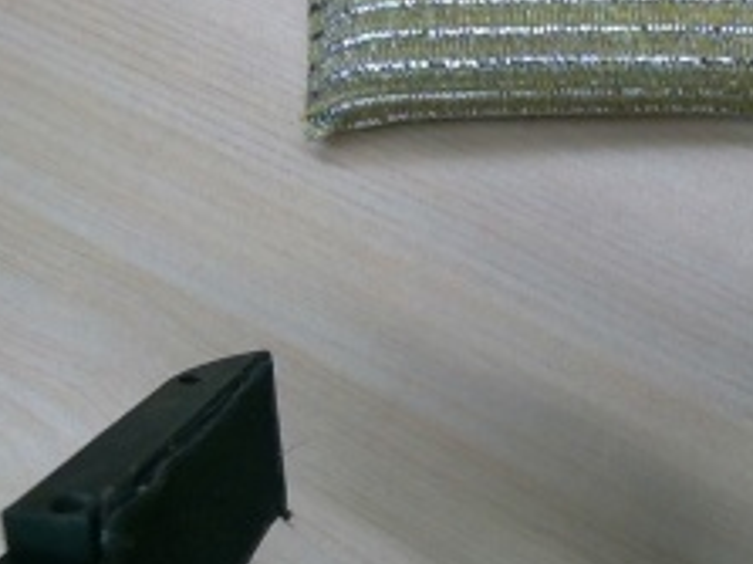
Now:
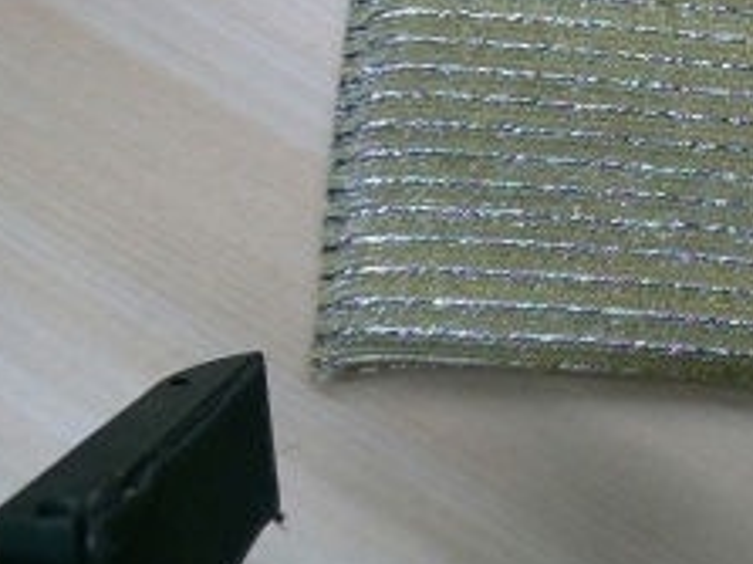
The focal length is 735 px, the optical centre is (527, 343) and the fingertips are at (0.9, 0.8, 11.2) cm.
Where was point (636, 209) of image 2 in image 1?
out of view
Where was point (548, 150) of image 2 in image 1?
out of view
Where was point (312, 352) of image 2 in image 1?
[306, 110]
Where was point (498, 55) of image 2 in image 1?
out of view
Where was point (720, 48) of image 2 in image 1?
out of view
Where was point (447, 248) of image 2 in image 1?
out of view
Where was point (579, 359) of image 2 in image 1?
[580, 82]
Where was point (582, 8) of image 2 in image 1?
out of view
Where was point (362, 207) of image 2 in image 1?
out of view
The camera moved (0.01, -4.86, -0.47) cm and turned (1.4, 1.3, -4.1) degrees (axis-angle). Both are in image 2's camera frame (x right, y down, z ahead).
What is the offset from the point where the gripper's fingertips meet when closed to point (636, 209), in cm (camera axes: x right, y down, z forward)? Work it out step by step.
Match in image 1: out of view, so can't triangulate
Depth by eye: about 14.9 cm
Right of the camera = (x - centre x) * depth / focal length = (636 - 527) * 14.9 / 735 = 2.2 cm
Down from the camera = (y - centre y) * depth / focal length = (209 - 343) * 14.9 / 735 = -2.7 cm
Offset = (right, down, depth) - fingertips = (2.2, -2.7, 14.9) - (0.9, 0.8, 11.2) = (1.3, -3.5, 3.7) cm
Between the fingers? no
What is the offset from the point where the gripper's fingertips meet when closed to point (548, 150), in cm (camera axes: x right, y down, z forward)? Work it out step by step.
Match in image 1: out of view, so can't triangulate
Depth by eye: about 15.1 cm
Right of the camera = (x - centre x) * depth / focal length = (548 - 527) * 15.1 / 735 = 0.4 cm
Down from the camera = (y - centre y) * depth / focal length = (150 - 343) * 15.1 / 735 = -4.0 cm
Offset = (right, down, depth) - fingertips = (0.4, -4.0, 15.1) - (0.9, 0.8, 11.2) = (-0.5, -4.8, 3.9) cm
Between the fingers? no
